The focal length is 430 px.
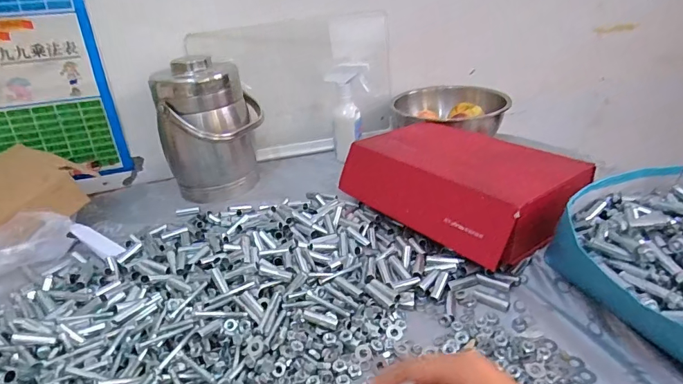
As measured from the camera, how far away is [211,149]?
725 millimetres

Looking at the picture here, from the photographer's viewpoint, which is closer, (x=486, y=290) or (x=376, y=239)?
(x=486, y=290)

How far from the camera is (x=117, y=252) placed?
22.92 inches

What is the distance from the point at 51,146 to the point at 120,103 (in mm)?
152

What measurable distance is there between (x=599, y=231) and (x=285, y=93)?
0.671 m

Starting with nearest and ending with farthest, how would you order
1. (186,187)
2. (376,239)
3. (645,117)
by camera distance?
(376,239) → (186,187) → (645,117)

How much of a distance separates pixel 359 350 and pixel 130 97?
2.191ft

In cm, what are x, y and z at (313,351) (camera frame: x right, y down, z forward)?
(-2.8, 15.8, 42.2)

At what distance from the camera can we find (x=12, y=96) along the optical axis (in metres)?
0.740

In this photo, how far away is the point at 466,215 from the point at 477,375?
0.962 ft

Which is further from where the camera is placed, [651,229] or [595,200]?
[595,200]

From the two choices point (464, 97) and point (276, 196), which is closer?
point (276, 196)

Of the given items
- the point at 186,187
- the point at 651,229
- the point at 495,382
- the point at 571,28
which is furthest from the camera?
the point at 571,28

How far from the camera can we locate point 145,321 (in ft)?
1.493

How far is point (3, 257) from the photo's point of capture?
540mm

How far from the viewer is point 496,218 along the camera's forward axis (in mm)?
494

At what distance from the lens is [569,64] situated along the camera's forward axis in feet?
3.945

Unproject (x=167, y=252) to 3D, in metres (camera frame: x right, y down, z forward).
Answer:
(-0.234, 0.081, 0.567)

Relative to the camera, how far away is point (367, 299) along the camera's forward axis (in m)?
0.470

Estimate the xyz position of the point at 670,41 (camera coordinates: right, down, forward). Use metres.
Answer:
(0.851, -0.390, 1.107)

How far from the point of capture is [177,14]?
0.781 metres

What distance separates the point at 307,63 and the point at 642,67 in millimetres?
912

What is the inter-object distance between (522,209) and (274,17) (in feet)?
2.075
